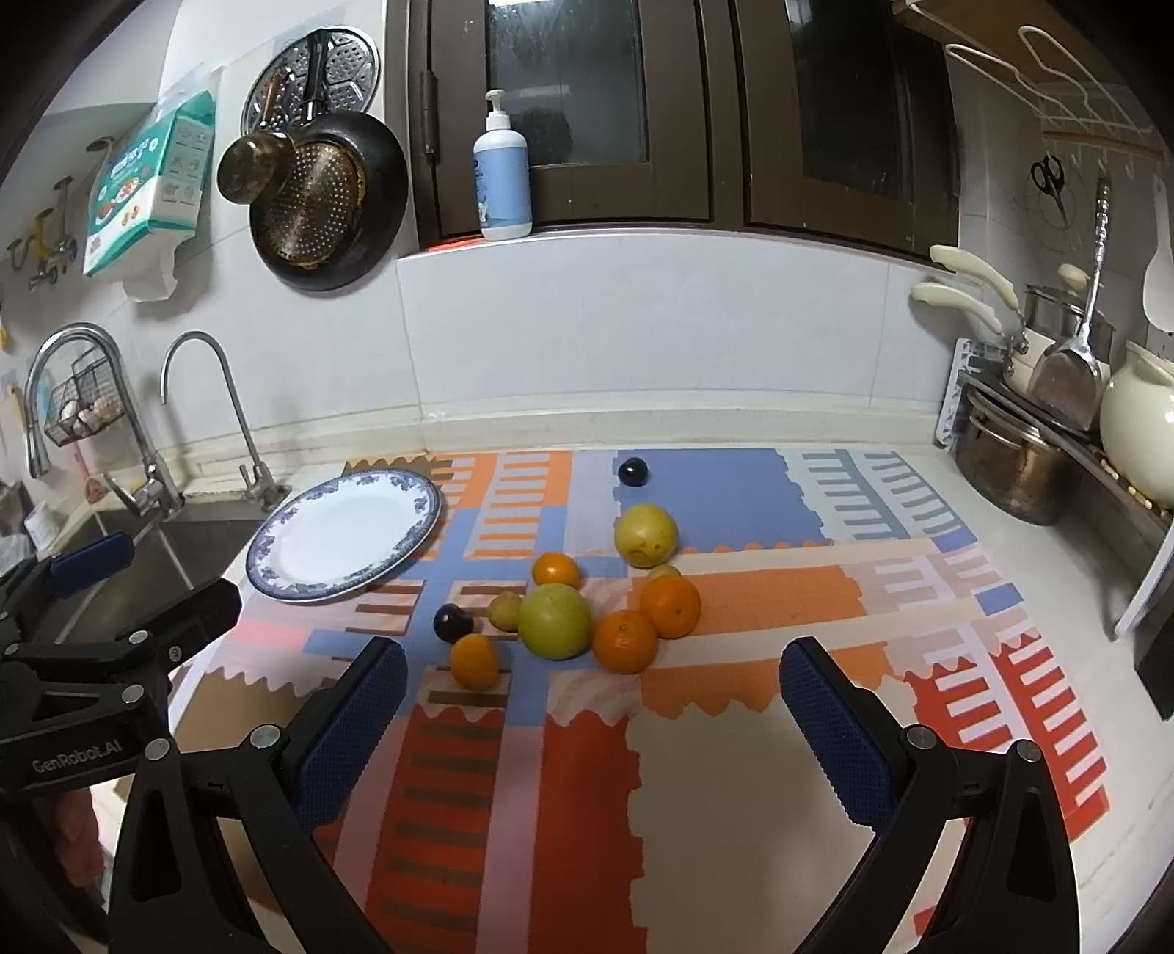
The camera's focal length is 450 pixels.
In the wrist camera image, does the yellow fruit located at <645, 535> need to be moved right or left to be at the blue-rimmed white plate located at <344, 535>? left
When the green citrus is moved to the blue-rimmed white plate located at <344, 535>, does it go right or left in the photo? left
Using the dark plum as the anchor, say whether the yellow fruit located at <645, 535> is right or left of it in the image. right
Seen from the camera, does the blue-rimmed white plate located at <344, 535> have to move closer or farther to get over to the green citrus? closer
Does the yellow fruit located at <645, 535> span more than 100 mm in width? no
